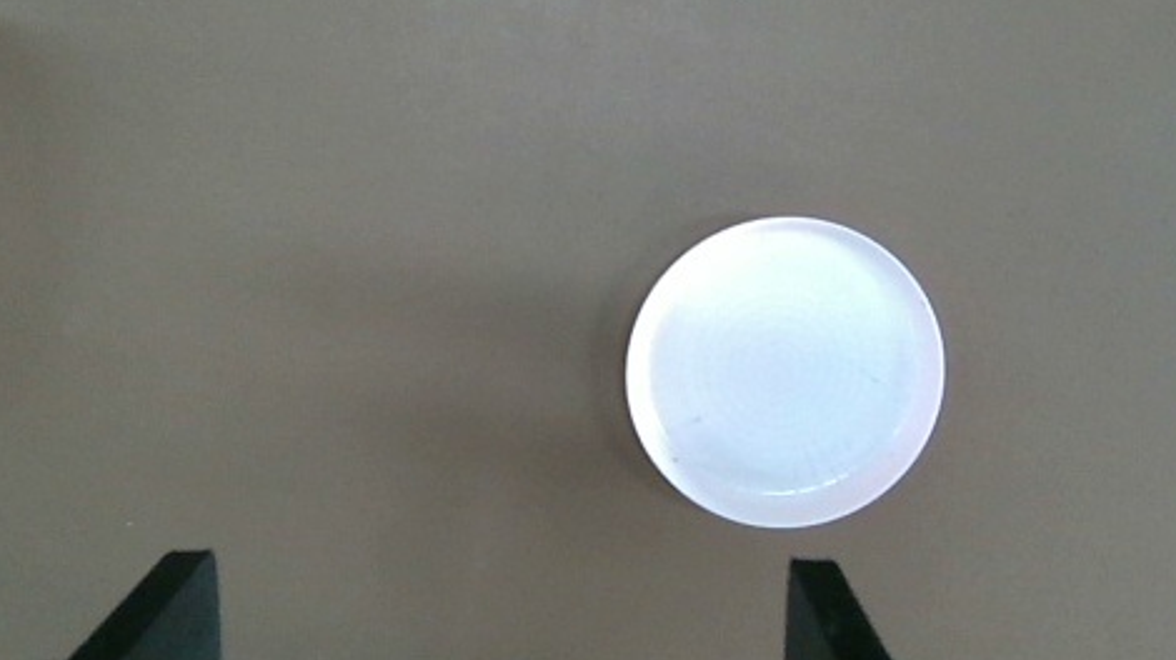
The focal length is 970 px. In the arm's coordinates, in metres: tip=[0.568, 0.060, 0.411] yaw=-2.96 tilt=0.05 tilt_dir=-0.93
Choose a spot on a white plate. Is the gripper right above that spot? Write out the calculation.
White plate: pixel (781, 368)
Spot straight below the gripper: (568, 281)
Error right in the image ≈ 0.126 m
Error up in the image ≈ -0.054 m
Image right, in the arm's axes = (cos(yaw), sin(yaw)) = (cos(-2.96), sin(-2.96)) = (-0.984, -0.181)
Image up, in the arm's axes = (-sin(yaw), cos(yaw)) = (0.181, -0.984)
Move = error right × image right + error up × image up = 0.126 × (-0.984, -0.181) + (-0.054) × (0.181, -0.984) = (-0.134, 0.030) m
Goal = tip + move = (0.568, 0.060) + (-0.134, 0.030) = (0.434, 0.090) m
Length of the move = √((-0.134)² + 0.030²) = 0.137 m
Lined up (within 0.02 m)? 0.137 ≥ 0.02, so no
